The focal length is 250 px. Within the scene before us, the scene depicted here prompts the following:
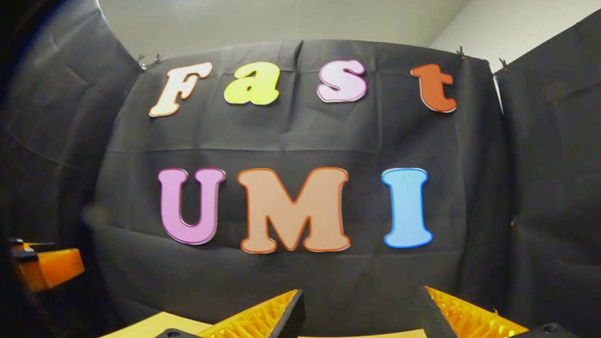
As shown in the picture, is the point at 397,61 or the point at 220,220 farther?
the point at 397,61

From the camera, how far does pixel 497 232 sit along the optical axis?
67.8 cm

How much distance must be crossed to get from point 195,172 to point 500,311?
4.528 feet

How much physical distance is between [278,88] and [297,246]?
674 mm

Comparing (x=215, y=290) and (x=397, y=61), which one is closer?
(x=215, y=290)

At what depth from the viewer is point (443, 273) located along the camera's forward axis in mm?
648

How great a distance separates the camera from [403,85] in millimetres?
902

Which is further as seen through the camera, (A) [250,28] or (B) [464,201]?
(A) [250,28]

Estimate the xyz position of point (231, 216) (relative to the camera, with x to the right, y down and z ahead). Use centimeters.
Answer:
(-23.2, 17.0, 78.8)

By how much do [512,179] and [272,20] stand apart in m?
2.543

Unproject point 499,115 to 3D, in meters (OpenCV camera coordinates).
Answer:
(0.888, -0.331, 0.851)

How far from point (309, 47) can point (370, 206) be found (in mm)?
846

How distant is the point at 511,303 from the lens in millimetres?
572

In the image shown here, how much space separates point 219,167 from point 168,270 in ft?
1.584

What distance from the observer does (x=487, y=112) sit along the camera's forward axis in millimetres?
844

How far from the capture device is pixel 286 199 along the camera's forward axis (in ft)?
2.552

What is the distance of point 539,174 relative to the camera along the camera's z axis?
2.086ft

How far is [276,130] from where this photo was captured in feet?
2.865

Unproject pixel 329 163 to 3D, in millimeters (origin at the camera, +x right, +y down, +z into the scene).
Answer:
(94, -24, 805)

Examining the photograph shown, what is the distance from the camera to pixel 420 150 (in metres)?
0.804

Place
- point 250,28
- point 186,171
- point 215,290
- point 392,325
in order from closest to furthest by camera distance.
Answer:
1. point 392,325
2. point 215,290
3. point 186,171
4. point 250,28

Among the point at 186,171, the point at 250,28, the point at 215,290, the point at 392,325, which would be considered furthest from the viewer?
the point at 250,28

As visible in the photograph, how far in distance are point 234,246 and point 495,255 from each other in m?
0.950
